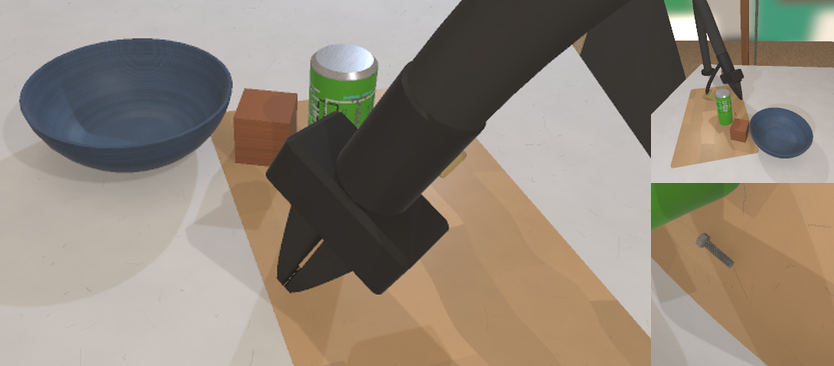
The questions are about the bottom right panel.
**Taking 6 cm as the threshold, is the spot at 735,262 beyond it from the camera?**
yes

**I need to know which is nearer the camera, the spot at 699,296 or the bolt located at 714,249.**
the bolt located at 714,249

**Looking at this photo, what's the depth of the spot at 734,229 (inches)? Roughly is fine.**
4 in

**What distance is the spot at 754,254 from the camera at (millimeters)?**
104 mm

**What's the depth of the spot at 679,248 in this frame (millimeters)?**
132 mm

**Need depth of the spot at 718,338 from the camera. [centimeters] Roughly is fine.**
16 cm

